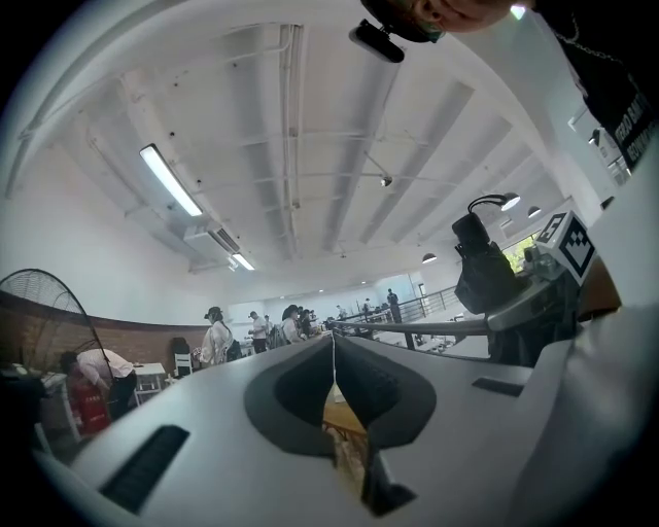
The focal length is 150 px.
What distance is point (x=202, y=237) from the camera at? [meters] 2.053 m
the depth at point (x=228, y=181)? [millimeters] 1965 mm
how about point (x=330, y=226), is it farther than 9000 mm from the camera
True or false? False
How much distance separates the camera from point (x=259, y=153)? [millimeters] 1739 mm
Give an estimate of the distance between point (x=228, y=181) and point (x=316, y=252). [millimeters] 3620 mm
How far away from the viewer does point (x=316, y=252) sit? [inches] 208.8 in
